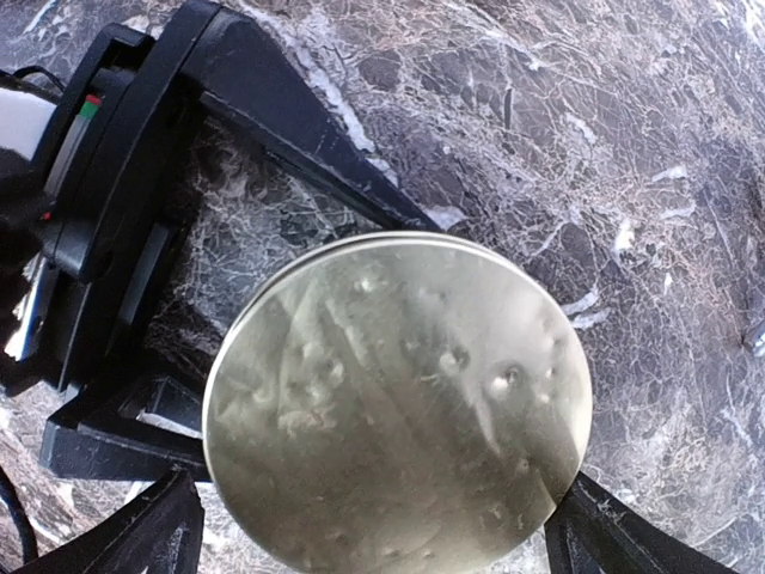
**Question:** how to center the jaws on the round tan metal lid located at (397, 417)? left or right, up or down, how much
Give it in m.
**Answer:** 0.005 m to the right; 0.032 m up

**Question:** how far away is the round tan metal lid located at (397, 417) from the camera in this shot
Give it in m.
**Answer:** 0.075 m

